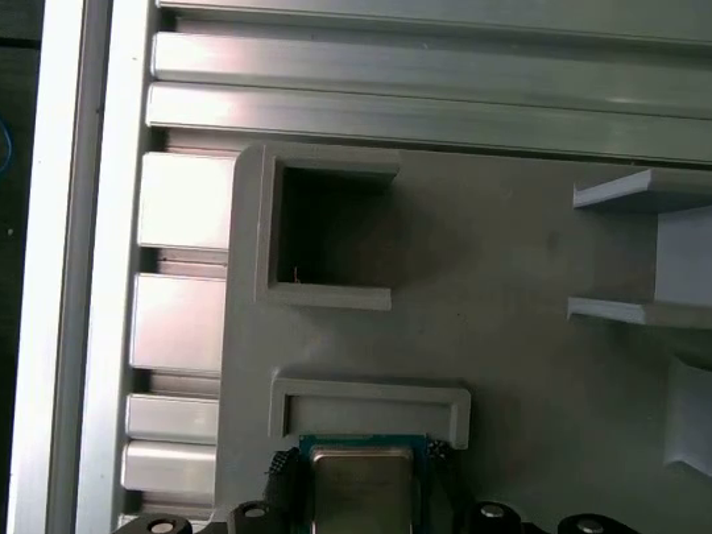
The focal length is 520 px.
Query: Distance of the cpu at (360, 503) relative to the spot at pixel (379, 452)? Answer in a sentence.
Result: The straight-line distance between the spot at pixel (379, 452) and the cpu at (360, 503) is 1.5 centimetres.
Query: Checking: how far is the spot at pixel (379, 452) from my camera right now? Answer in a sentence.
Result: The distance between the camera and the spot at pixel (379, 452) comes out to 14.5 centimetres.
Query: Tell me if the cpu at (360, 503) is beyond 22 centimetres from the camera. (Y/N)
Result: N.
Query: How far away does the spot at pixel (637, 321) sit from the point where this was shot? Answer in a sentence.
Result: The scene depth at the spot at pixel (637, 321) is 13.1 centimetres.
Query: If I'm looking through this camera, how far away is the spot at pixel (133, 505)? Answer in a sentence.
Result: In camera coordinates, the spot at pixel (133, 505) has a depth of 17.2 centimetres.
